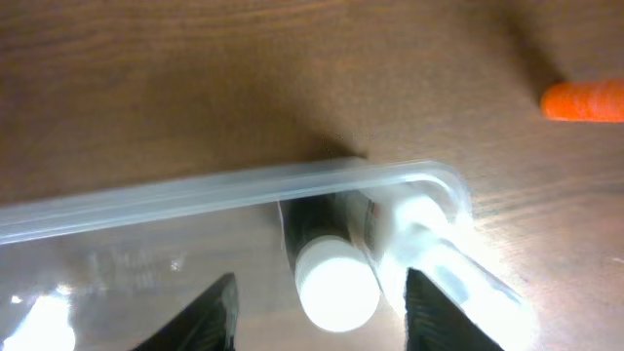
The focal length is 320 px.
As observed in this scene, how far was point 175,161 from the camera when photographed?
0.698 feet

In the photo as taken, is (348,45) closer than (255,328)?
Yes

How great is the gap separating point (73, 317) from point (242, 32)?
234mm

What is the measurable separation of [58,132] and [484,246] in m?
0.32

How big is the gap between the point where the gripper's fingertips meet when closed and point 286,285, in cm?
15.7

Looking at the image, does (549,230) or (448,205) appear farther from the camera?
(549,230)

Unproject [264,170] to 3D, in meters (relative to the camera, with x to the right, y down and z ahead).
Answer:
(-0.031, -0.003, 0.222)

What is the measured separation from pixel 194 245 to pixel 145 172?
61 mm

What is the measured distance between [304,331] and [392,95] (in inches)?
7.70

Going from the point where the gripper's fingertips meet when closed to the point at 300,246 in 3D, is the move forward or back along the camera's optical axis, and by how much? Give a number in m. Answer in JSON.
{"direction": "forward", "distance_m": 0.042}

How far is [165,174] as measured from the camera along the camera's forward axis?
0.21 metres

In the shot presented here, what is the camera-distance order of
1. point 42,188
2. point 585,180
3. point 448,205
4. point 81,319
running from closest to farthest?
point 448,205, point 42,188, point 81,319, point 585,180

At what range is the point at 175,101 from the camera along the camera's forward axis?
0.673ft

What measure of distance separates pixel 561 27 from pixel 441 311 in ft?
0.86

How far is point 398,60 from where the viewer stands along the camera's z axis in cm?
21.8

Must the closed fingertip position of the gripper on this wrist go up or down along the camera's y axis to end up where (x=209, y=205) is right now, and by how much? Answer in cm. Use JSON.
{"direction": "up", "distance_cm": 2.2}

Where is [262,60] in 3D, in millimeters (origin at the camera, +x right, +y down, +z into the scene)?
(-30, -74, 207)

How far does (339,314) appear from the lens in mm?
121

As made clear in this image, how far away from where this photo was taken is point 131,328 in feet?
0.77

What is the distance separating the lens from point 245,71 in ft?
0.68

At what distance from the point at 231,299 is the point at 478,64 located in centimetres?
22.8

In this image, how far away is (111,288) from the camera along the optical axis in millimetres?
226

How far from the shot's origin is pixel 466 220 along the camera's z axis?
0.25 meters

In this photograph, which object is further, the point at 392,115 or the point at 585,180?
the point at 585,180

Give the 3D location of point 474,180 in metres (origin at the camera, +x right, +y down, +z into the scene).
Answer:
(0.128, 0.005, 0.244)

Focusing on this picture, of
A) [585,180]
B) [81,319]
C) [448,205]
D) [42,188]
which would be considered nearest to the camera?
[448,205]

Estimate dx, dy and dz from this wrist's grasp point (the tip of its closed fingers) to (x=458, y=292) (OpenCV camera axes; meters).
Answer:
(0.047, 0.003, 0.004)
